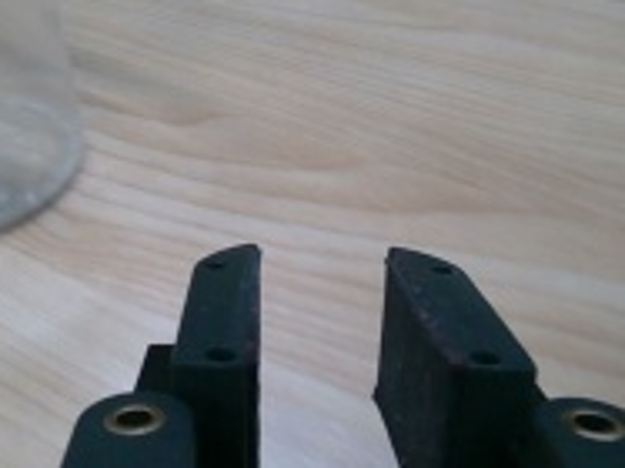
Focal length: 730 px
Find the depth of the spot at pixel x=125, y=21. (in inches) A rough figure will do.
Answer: 11 inches
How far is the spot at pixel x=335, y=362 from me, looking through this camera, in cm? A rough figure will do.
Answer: 17 centimetres
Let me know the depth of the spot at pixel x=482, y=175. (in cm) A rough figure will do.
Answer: 23 centimetres
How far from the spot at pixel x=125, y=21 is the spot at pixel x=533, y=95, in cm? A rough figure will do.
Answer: 16 centimetres
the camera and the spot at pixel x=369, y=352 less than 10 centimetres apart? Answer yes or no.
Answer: No
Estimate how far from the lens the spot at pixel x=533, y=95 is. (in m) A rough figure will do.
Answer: 0.26 metres
